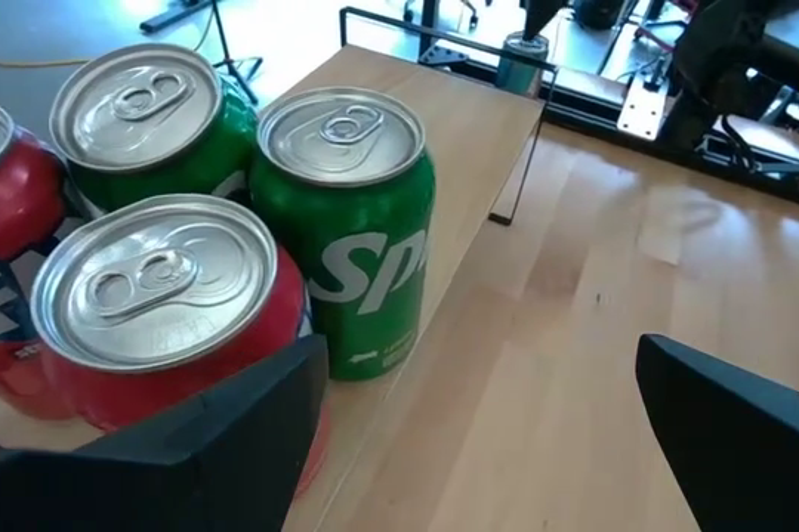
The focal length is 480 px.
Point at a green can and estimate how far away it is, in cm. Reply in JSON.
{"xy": [344, 169], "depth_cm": 14.8}
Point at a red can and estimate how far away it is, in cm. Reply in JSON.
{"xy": [11, 222], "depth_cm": 13.6}
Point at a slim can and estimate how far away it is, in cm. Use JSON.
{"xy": [518, 80], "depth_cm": 53.4}
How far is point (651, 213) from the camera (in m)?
0.563
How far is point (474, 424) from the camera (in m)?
0.380
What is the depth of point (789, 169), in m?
0.590
